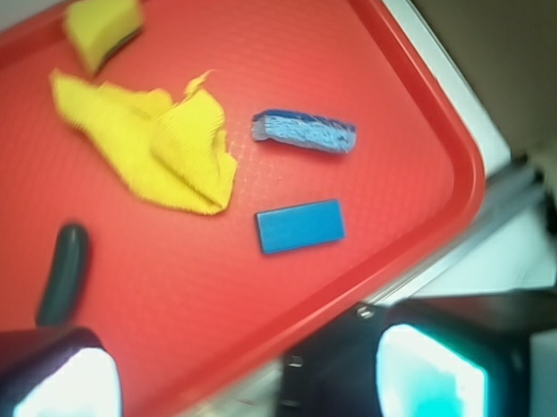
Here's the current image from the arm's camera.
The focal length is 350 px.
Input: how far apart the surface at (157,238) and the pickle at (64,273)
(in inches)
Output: 2.5 inches
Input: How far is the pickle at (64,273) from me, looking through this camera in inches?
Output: 8.5 inches
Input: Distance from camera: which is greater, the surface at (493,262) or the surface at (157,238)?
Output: the surface at (493,262)
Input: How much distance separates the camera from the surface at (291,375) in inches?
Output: 9.0 inches
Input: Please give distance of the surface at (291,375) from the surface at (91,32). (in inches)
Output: 10.9 inches
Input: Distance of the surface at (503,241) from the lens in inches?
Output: 12.0 inches
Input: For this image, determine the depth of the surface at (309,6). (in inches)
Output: 11.8 inches
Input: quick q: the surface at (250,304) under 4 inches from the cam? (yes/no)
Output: no
